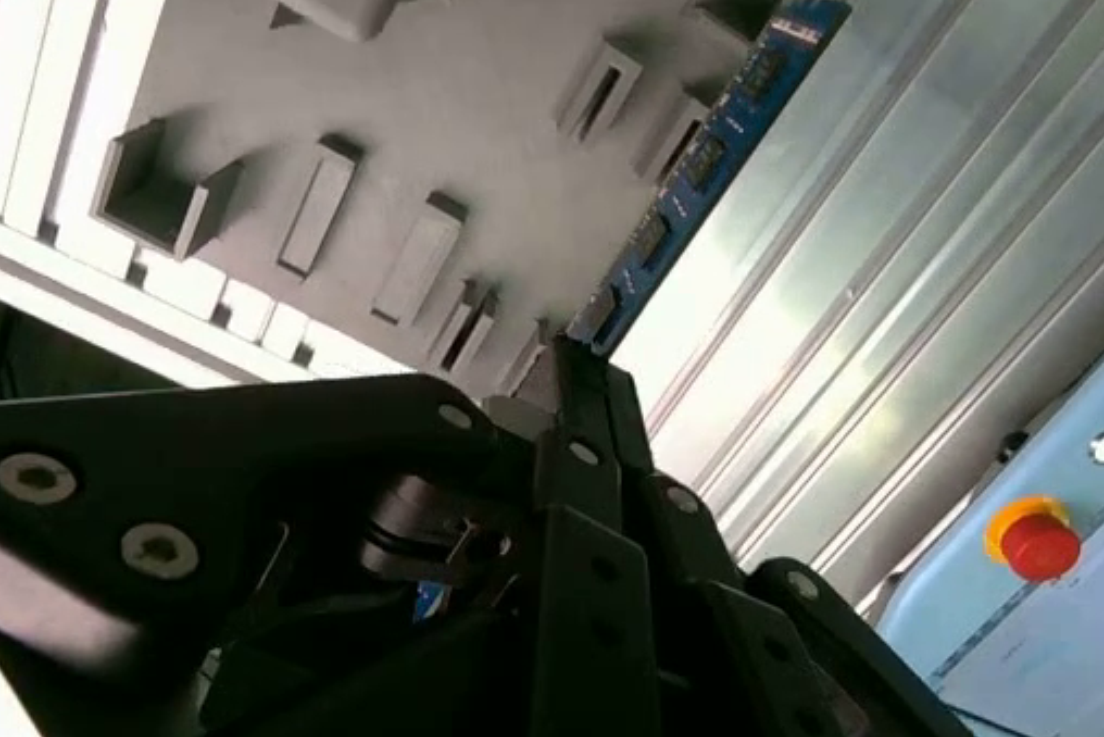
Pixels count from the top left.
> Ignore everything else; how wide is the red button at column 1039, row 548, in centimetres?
~2.9 centimetres
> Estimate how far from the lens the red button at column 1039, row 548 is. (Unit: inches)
~14.4 inches
